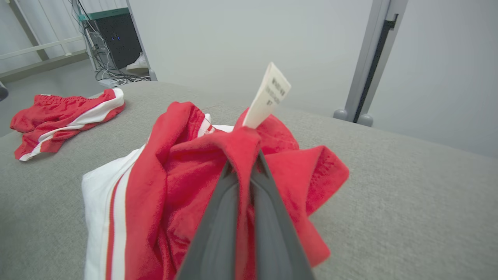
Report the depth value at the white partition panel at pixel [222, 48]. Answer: around 27.0 inches
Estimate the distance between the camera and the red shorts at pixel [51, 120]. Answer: around 12.4 inches
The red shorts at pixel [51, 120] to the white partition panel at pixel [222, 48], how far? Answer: around 21.0 inches
